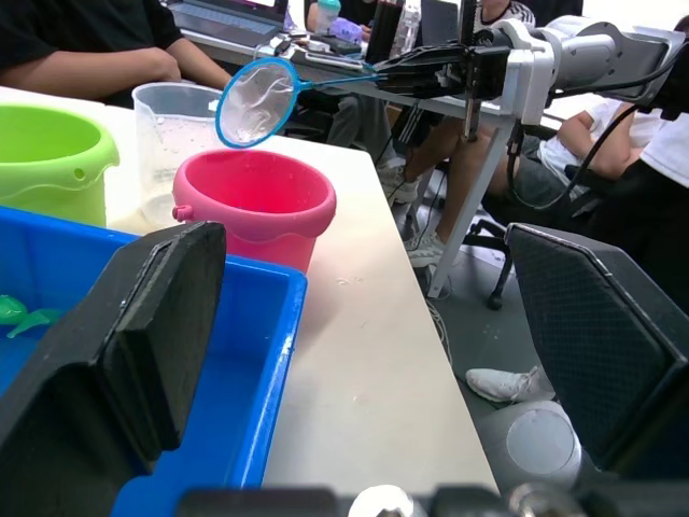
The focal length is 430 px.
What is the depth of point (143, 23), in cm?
92.0
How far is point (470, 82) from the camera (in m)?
0.353
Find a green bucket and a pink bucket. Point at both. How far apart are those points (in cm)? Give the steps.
Green bucket: pixel (41, 166), depth ~ 25.8 cm
Pink bucket: pixel (273, 204), depth ~ 35.8 cm
Gap across the image ~ 12.7 cm
Depth gap = 35.8 - 25.8 = 10.0 cm
Total distance = sqrt(gap across the image**2 + depth gap**2) = sqrt(12.7**2 + 10.0**2) = 16.2 cm
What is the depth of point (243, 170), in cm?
34.7
